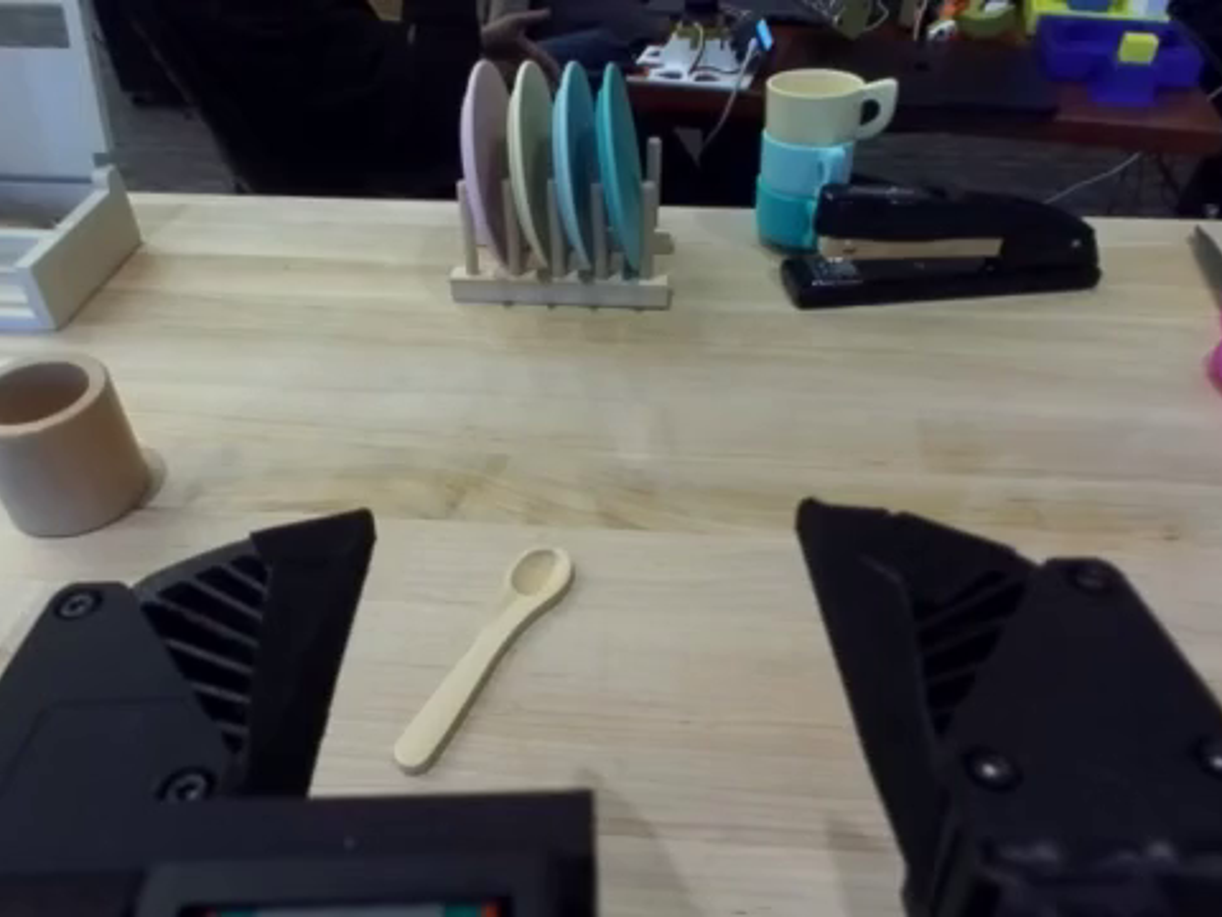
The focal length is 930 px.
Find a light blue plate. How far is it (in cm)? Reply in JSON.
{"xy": [614, 123], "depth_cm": 48.9}
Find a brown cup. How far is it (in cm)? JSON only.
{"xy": [39, 416], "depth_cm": 40.5}
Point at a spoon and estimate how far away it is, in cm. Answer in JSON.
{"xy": [543, 571], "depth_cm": 38.3}
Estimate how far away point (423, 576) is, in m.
0.38
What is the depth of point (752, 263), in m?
0.58
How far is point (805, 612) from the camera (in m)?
0.36
